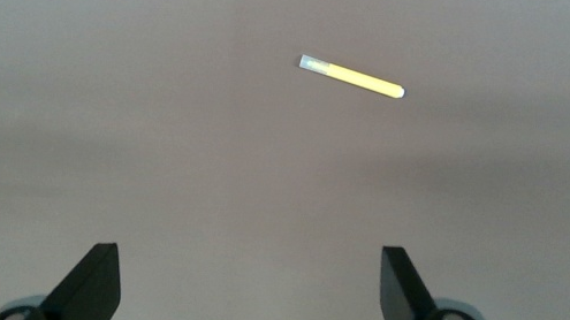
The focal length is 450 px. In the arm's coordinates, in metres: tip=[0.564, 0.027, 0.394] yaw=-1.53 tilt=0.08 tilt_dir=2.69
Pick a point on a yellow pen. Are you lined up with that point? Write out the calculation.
Yellow pen: pixel (351, 77)
Where the gripper would land: (285, 82)
Gap right in the image ≈ 0.080 m
Gap up in the image ≈ 0.007 m
Image right, in the arm's axes = (cos(yaw), sin(yaw)) = (cos(-1.53), sin(-1.53)) = (0.041, -0.999)
Image up, in the arm's axes = (-sin(yaw), cos(yaw)) = (0.999, 0.041)
Move = gap right × image right + gap up × image up = 0.080 × (0.041, -0.999) + 0.007 × (0.999, 0.041) = (0.010, -0.080) m
New position = tip + move = (0.564, 0.027) + (0.010, -0.080) = (0.574, -0.053) m
Distance to move = √(0.010² + (-0.080)²) = 0.081 m
Lined up (within 0.02 m)? 0.081 ≥ 0.02, so no
